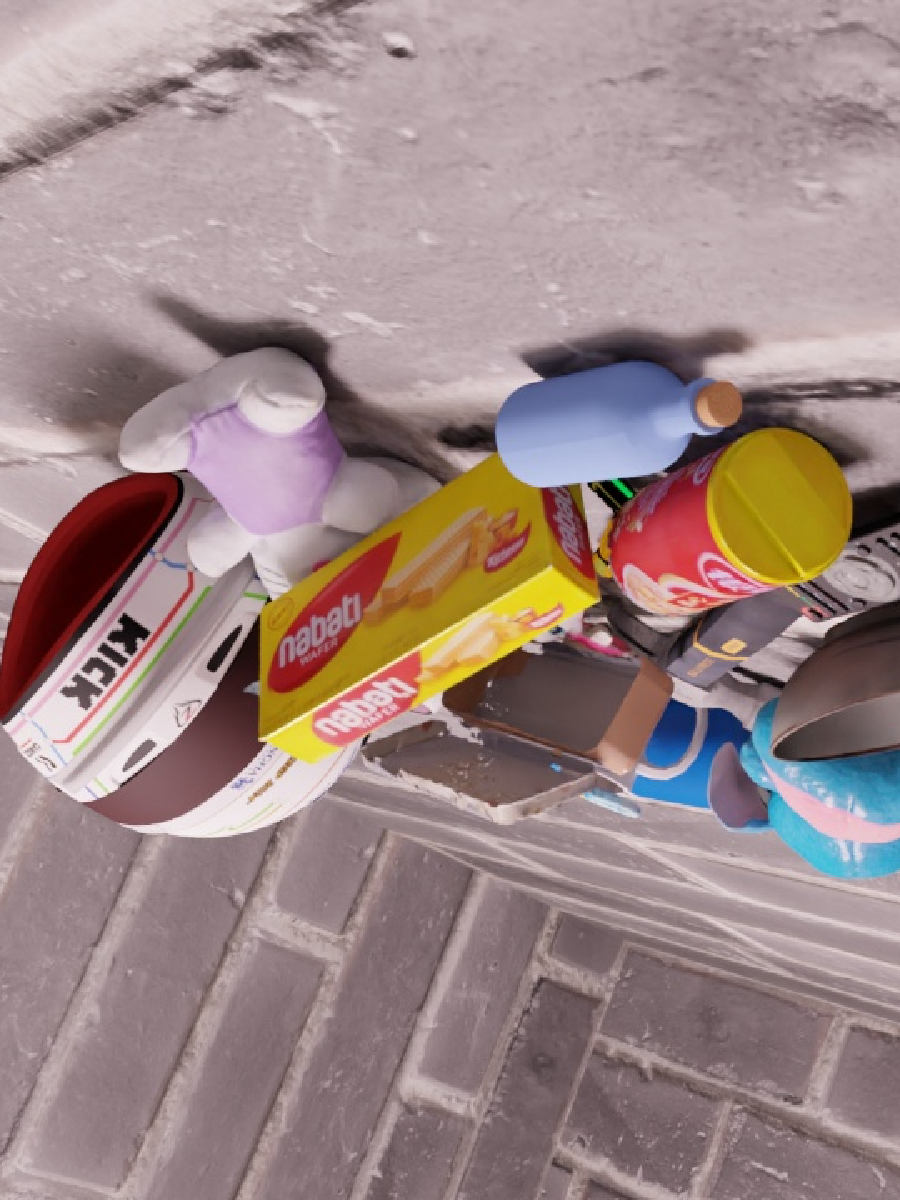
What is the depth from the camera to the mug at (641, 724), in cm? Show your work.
Opposite edges: (651, 660), (614, 785)
True size across the line of sight ≈ 9.2 cm
Size in the image = √((651 - 614)² + (785 - 660)²) = 130 px
Focal length ≈ 1530 px
Distance from the camera = focal length × true size / size in the image = 1530 × 9.2 / 130 = 108.3 cm
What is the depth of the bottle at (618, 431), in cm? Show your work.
Opposite edges: (494, 439), (741, 403)
True size across the line of sight ≈ 10.5 cm
Size in the image = √((741 - 494)² + (439 - 403)²) = 250 px
Distance from the camera = focal length × true size / size in the image = 1530 × 10.5 / 250 = 64.3 cm
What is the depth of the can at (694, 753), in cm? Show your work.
Opposite edges: (715, 706), (663, 804)
True size across the line of sight ≈ 8.3 cm
Size in the image = √((715 - 663)² + (804 - 706)²) = 111 px
Distance from the camera = focal length × true size / size in the image = 1530 × 8.3 / 111 = 114.4 cm
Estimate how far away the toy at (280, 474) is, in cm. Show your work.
Opposite edges: (118, 444), (440, 484)
True size across the line of sight ≈ 18.0 cm
Size in the image = √((440 - 118)² + (484 - 444)²) = 324 px
Distance from the camera = focal length × true size / size in the image = 1530 × 18.0 / 324 = 85.0 cm
